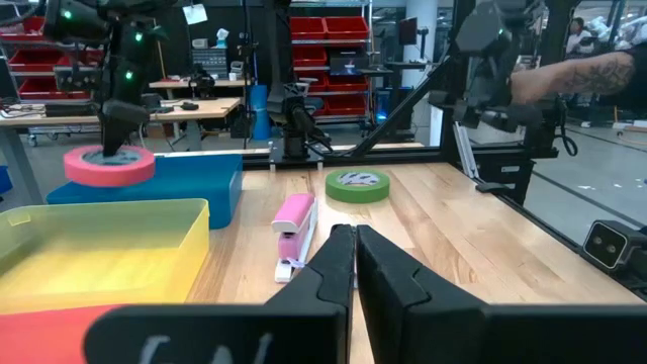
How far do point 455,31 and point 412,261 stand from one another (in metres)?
0.74

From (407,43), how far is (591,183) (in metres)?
2.18

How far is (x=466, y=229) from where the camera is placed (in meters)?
0.48

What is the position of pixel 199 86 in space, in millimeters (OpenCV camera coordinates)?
(-1058, -825, 2725)

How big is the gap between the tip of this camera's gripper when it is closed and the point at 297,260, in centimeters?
25.8

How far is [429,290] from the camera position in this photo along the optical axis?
63 mm

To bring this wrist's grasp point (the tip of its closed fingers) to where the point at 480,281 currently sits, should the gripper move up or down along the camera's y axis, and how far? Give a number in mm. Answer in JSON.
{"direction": "down", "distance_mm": 91}

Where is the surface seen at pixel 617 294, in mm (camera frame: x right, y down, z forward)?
(310, 117, 345)

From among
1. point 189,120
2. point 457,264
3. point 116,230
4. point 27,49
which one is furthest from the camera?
point 27,49

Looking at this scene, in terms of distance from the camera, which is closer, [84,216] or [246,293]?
[246,293]

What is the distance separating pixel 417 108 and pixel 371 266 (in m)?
0.88

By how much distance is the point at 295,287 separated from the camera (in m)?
0.07

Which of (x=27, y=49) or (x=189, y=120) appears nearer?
(x=189, y=120)

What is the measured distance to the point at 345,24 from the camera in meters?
3.60

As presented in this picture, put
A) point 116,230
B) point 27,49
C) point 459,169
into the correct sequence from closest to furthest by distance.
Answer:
point 116,230
point 459,169
point 27,49

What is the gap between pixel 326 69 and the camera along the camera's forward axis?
358.0 centimetres

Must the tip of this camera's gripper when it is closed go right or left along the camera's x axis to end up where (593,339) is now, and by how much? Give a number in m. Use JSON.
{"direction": "right", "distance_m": 0.019}

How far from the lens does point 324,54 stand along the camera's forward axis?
355.8cm

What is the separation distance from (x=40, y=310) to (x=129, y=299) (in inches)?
2.24

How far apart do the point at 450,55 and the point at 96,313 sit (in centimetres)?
73.1

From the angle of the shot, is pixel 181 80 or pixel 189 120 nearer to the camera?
pixel 189 120

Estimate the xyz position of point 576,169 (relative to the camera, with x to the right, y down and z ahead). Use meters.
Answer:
(2.418, -0.151, 3.124)

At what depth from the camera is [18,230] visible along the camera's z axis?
41.2cm

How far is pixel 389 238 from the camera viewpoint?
461 mm

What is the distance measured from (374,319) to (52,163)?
3965 mm

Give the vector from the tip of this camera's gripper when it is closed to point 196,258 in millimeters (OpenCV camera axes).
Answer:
(-161, 66, 270)

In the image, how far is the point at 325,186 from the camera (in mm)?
614
